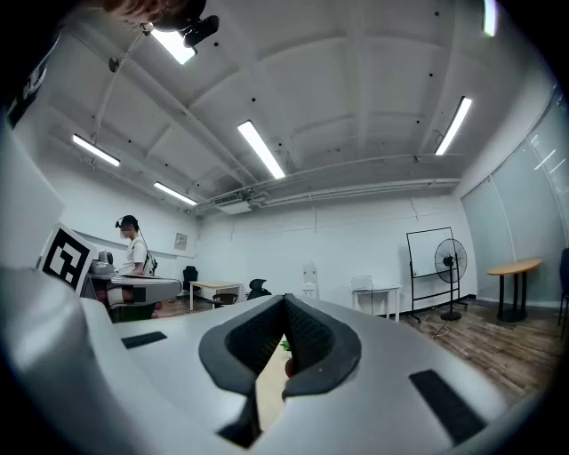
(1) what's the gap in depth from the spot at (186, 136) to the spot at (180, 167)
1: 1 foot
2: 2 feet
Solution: 2: 2 feet
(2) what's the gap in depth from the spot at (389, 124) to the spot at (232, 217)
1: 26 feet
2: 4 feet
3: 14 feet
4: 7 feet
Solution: 4: 7 feet
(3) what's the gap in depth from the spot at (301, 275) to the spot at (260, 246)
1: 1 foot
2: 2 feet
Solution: 2: 2 feet
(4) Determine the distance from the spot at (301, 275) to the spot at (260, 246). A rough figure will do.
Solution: 4 feet
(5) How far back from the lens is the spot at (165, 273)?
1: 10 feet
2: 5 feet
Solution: 1: 10 feet
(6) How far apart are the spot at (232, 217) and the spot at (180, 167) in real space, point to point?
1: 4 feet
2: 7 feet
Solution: 2: 7 feet
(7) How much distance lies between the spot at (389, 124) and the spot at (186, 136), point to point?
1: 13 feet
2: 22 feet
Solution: 1: 13 feet
